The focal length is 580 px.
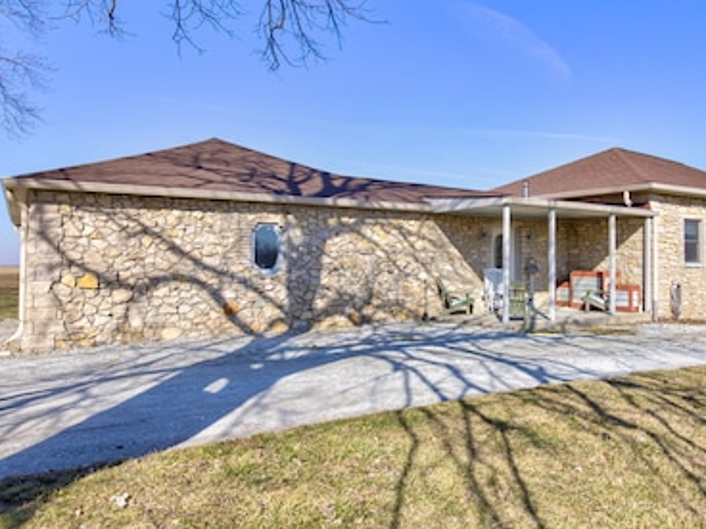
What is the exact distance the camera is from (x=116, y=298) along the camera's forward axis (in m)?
11.5

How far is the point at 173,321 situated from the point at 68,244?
2.25 m

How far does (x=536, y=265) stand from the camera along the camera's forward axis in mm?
15446

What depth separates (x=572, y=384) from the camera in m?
6.71

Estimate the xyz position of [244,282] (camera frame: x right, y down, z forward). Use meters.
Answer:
(-2.12, 0.35, 12.39)

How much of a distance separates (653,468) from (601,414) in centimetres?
133

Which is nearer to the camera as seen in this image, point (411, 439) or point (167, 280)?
point (411, 439)

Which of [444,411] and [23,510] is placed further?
[444,411]

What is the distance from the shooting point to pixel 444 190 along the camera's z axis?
1600cm

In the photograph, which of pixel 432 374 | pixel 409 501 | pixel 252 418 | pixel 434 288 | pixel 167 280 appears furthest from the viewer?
pixel 434 288

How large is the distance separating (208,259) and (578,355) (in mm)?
7333

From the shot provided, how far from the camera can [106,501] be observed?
13.4 ft

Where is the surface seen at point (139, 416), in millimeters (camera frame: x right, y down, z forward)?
(-2054, 1494, 6248)

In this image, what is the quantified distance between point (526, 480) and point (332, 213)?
9625 millimetres

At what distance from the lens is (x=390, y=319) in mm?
13668

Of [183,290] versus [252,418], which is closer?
[252,418]

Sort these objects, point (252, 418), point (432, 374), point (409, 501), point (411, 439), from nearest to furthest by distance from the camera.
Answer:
point (409, 501) → point (411, 439) → point (252, 418) → point (432, 374)

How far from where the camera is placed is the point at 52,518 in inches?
153

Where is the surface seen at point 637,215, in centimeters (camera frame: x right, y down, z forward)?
(718, -122, 1357)

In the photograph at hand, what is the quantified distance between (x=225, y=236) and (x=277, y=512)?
898 cm

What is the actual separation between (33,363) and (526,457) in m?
8.18

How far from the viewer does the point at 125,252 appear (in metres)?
11.5

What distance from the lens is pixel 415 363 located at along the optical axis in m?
8.42
